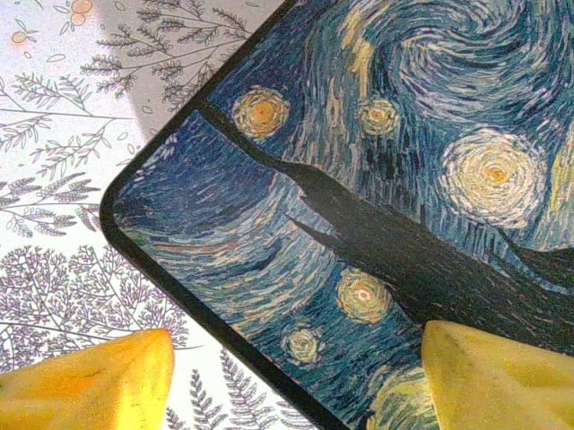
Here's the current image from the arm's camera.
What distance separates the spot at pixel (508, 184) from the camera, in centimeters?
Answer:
10.8 cm.
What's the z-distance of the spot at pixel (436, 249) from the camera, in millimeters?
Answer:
Approximately 105 mm.
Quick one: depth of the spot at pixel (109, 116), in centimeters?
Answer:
Around 20.4 cm.
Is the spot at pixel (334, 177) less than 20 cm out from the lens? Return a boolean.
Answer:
true
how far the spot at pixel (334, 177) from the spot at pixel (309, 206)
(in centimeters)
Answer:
approx 1.3 cm
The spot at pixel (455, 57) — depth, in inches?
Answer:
Maybe 4.7 in.
